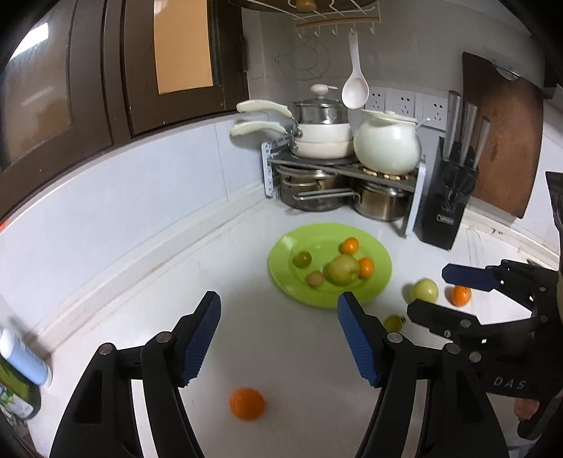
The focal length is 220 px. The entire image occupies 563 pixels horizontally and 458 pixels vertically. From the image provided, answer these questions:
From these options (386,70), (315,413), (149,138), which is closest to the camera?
(315,413)

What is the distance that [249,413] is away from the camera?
172 mm

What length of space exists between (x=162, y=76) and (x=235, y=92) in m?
0.226

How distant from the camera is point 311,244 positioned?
17.20 inches

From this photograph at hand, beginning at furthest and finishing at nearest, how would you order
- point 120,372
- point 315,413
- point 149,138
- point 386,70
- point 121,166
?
point 386,70
point 149,138
point 121,166
point 315,413
point 120,372

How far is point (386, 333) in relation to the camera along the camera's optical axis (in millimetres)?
75

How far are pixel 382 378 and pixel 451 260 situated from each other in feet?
1.499

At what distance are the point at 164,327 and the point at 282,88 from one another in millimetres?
640

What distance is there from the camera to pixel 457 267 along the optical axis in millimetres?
139

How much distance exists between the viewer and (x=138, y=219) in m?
0.362

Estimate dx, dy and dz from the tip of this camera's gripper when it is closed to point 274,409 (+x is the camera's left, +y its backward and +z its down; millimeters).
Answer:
(5, -66, 166)

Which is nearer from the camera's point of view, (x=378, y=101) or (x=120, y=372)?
(x=120, y=372)

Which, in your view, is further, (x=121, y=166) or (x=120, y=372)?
(x=121, y=166)

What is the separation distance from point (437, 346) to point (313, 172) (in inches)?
16.96

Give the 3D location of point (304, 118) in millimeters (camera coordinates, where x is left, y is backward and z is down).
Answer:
(-62, -462, -291)

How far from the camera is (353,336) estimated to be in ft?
0.287

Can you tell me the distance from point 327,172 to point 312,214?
0.386ft

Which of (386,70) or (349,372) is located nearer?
(349,372)

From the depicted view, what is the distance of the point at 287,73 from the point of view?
18.62 inches

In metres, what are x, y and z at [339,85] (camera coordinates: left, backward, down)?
(-0.161, -0.455, -0.408)

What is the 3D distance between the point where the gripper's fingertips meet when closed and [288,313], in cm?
20.0

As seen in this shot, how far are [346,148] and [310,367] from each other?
46.2cm

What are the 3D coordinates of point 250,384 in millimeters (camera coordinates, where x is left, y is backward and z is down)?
(36, -225, 182)

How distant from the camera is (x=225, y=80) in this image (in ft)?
1.508

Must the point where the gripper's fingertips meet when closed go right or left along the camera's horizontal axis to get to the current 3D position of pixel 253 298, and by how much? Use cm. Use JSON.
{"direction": "left", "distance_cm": 4.1}

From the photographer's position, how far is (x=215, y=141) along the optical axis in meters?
0.449

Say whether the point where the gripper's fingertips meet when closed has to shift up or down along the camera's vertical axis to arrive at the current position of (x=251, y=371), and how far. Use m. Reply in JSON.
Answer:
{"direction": "down", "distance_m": 0.135}
